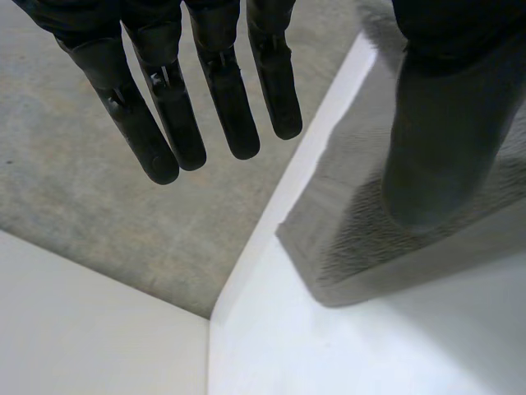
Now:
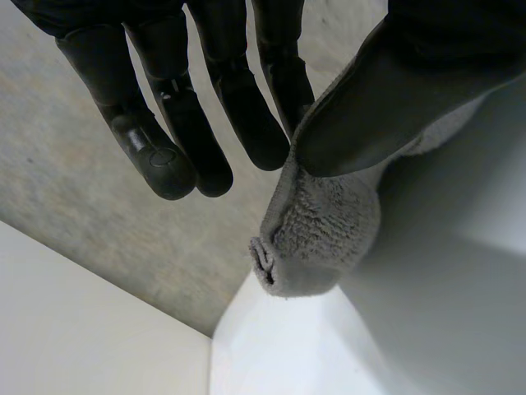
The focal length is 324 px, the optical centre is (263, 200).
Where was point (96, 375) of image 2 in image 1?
[96, 365]
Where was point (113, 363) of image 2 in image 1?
[112, 352]
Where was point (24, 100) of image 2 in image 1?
out of view
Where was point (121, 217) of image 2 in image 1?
[108, 211]
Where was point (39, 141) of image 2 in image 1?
[16, 141]
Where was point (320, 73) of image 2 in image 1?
[295, 48]
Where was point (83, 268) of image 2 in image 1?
[76, 264]
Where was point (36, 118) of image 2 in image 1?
[9, 118]
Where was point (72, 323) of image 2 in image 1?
[69, 318]
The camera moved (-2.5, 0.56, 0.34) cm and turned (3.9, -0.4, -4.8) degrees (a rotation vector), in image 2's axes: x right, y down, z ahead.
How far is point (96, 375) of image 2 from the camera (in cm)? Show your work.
Same point in image 1: (96, 365)
Lens distortion: small
Without the rotation = (96, 365) rotated by (-3.9, 0.4, 4.8) degrees = (78, 378)
Parallax in x = 78 - 96 = -18 px
Pixels from centre = 78 - 263 = -185 px
Depth = (focal length * move right - pixels from centre * move ahead) / parallax = (324 * (-2.5) - (-185) * 0.34) / (-18) = (-810 - (-62.9)) / (-18) = -747.1 / (-18) = 41.5 cm
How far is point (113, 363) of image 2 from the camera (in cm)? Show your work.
Same point in image 1: (112, 352)
Lens distortion: small
Without the rotation = (112, 352) rotated by (-3.9, 0.4, 4.8) degrees = (96, 366)
Parallax in x = 96 - 113 = -17 px
Pixels from centre = 96 - 263 = -167 px
Depth = (focal length * move right - pixels from centre * move ahead) / parallax = (324 * (-2.5) - (-167) * 0.34) / (-17) = (-810 - (-56.78)) / (-17) = -753.22 / (-17) = 44.3 cm
